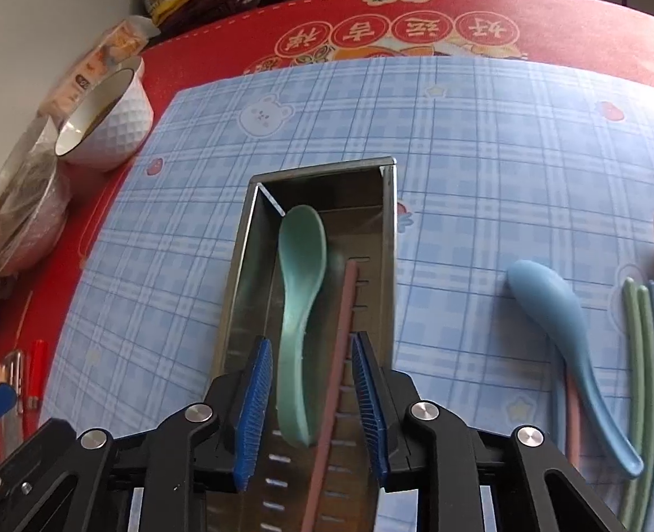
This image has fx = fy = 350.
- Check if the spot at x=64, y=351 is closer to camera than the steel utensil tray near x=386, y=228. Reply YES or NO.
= NO.
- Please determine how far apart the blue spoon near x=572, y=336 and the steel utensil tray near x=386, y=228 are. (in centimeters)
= 11.5
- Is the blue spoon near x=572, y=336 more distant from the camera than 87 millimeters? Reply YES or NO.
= YES.
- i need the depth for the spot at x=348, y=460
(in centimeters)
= 17.2
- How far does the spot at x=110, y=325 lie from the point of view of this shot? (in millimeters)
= 271
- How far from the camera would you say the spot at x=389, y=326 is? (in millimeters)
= 158
